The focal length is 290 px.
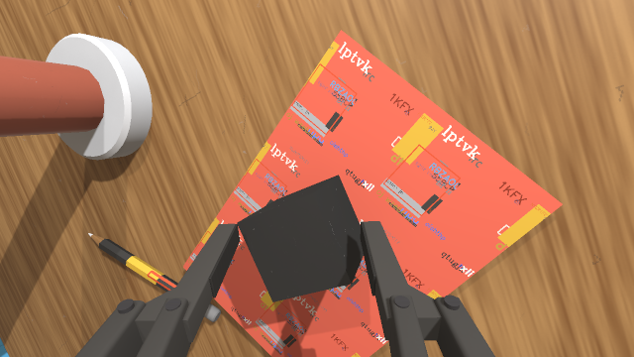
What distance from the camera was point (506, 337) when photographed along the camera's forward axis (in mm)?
169

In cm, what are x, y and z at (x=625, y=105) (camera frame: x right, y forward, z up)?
(13.8, 13.2, 3.3)

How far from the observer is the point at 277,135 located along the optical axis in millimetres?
180

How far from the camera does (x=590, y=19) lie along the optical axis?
0.130 meters

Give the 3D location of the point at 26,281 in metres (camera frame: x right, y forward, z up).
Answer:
(-0.323, 0.328, -0.114)

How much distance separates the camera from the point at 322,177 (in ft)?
0.576

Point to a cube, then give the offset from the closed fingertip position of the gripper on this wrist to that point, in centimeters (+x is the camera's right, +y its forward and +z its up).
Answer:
(305, 241), offset (0.3, -0.4, -0.4)

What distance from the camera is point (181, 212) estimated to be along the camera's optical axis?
0.232m

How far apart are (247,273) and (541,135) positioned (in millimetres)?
193

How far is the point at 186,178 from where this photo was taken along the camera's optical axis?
0.731ft

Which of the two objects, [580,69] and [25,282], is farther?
[25,282]

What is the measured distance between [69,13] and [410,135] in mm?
273

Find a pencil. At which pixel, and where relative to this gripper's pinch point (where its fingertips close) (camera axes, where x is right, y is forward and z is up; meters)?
(146, 270), offset (-0.135, 0.106, -0.052)

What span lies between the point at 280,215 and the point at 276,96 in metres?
0.084

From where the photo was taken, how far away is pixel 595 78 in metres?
0.133

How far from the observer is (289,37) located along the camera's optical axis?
0.175 metres

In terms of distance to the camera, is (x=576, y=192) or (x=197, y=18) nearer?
(x=576, y=192)

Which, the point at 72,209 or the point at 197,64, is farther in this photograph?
the point at 72,209

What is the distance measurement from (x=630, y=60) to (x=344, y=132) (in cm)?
12.9

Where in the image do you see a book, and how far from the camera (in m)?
(384, 178), 0.164 m
